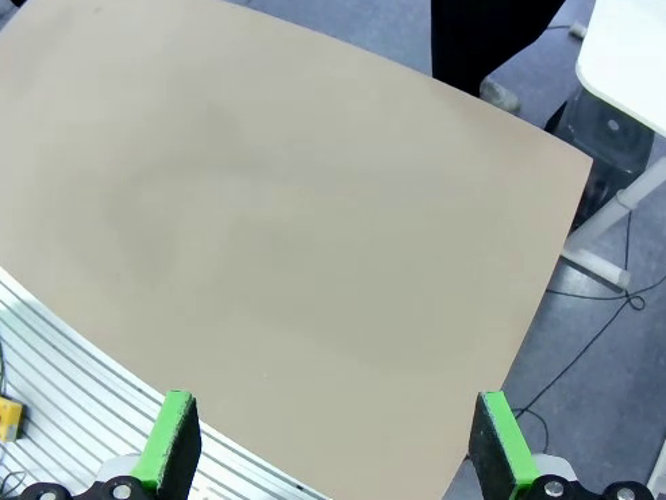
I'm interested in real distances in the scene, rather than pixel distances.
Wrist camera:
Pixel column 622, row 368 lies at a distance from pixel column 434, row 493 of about 1.21m.
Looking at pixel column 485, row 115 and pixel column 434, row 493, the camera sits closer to pixel column 434, row 493.
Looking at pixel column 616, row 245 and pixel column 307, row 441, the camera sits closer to pixel column 307, row 441.
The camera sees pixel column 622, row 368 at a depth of 1.41m.
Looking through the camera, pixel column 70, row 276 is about 0.66m away.
